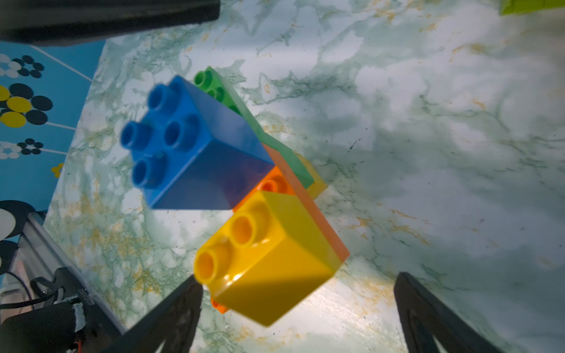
**Question:** If a scanner read this picture from top to bottom, which of the blue square brick at (196, 153) or the yellow brick at (269, 257) would get scanned first?
**Answer:** the blue square brick

**Question:** After turning the picture upside down, would the blue square brick at (196, 153) end up nearer the bottom edge than the yellow brick at (269, 257)?
**Answer:** yes

